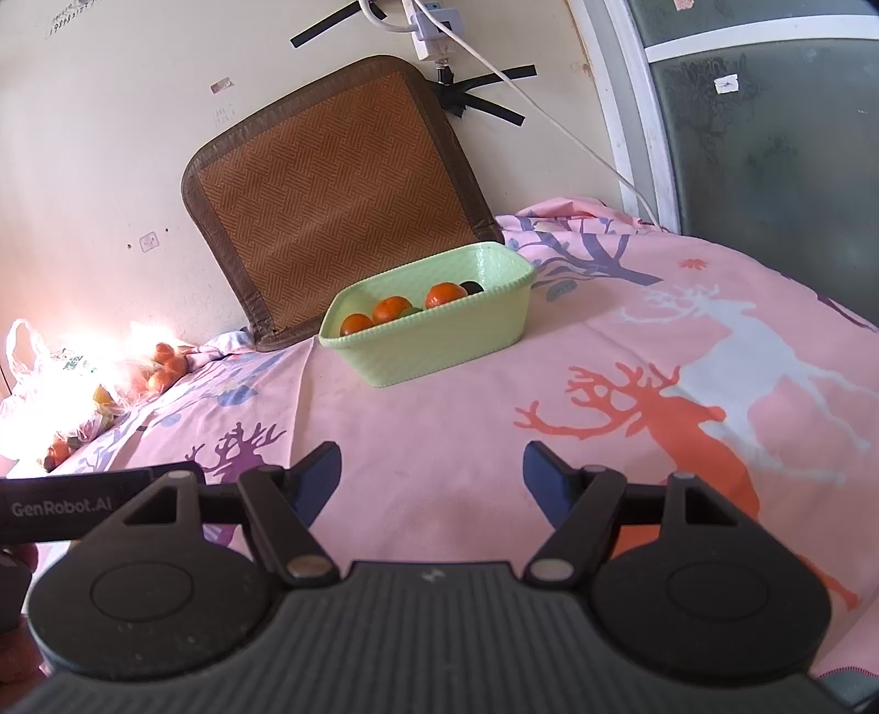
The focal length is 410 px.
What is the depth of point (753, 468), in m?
0.148
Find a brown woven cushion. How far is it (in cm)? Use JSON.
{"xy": [349, 179], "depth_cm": 52.3}
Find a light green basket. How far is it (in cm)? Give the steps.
Location: (468, 328)
Endpoints: (330, 348), (533, 280)
Span in the image = sqrt((533 - 330)^2 + (348 - 280)^2) = 214 px
Real span: about 15.3 cm
Distance from the camera = focal length * real span / span in the image = 410 * 15.3 / 214 = 29.3 cm
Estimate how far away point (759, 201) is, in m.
0.357
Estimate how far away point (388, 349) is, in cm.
29.3
